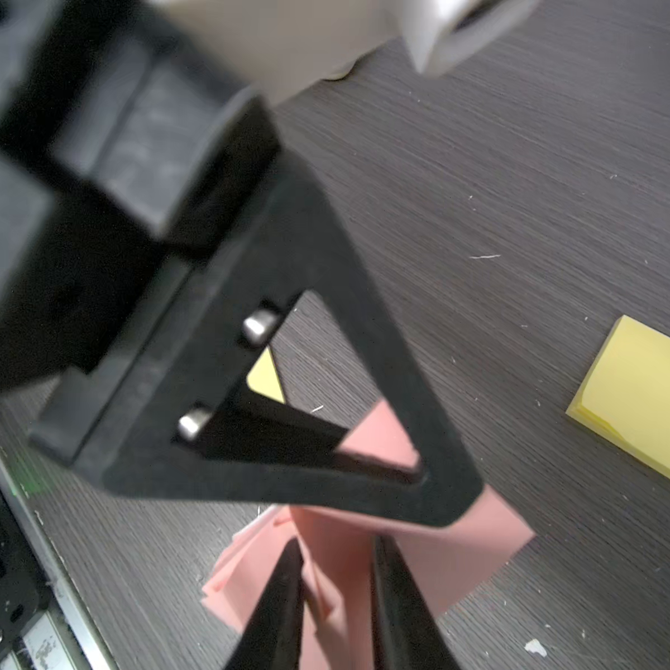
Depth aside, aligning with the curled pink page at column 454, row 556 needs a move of 26 mm right and 0 mm down.
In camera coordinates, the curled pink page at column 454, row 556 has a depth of 94 mm.
